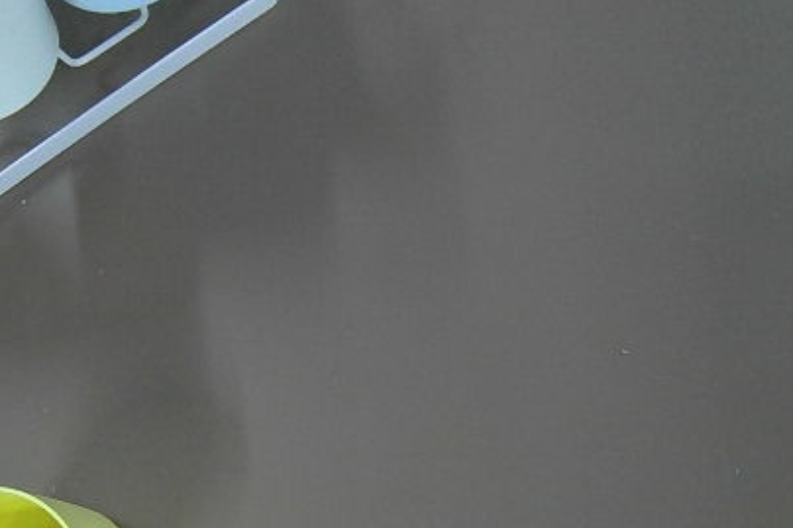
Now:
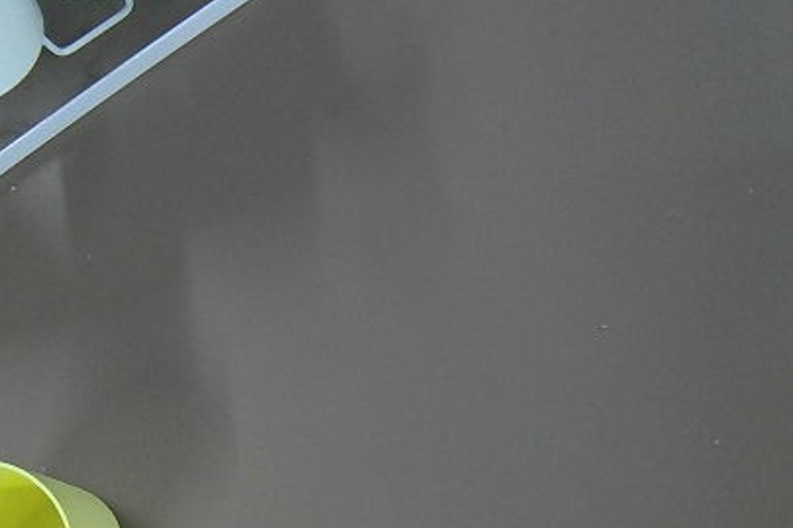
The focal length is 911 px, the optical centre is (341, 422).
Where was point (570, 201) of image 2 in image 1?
[592, 223]
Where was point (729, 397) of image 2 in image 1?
[751, 426]
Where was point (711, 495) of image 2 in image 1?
[731, 525]
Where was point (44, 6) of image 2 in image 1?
[60, 22]
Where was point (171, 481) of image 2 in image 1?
[183, 503]
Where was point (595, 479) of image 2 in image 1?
[614, 507]
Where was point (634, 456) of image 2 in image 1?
[654, 484]
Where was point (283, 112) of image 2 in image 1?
[300, 128]
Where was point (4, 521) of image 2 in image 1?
out of view
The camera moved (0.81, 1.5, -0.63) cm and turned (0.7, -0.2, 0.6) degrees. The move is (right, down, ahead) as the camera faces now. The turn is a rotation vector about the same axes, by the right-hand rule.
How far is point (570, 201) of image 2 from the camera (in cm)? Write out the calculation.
Match in image 1: (592, 223)
Lens distortion: small
Corrected for the turn = (592, 223) rotated by (-0.7, 0.2, -0.6) degrees = (593, 232)
Shift in y = 232 - 201 = 31 px
Pixels from centre = 232 - 422 = -190 px
Depth = (focal length * move down - pixels from centre * move ahead) / shift = (911 * 1.5 - (-190) * (-0.63)) / 31 = (1366.5 - 119.7) / 31 = 1246.8 / 31 = 40.2 cm
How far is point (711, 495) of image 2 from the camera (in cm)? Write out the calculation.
Match in image 1: (731, 525)
Lens distortion: small
Corrected for the turn = (731, 525) rotated by (-0.7, 0.2, -0.6) degrees = (736, 532)
Shift in y = 532 - 495 = 37 px
Pixels from centre = 532 - 422 = 110 px
Depth = (focal length * move down - pixels from centre * move ahead) / shift = (911 * 1.5 - 110 * (-0.63)) / 37 = (1366.5 - (-69.3)) / 37 = 1435.8 / 37 = 38.8 cm
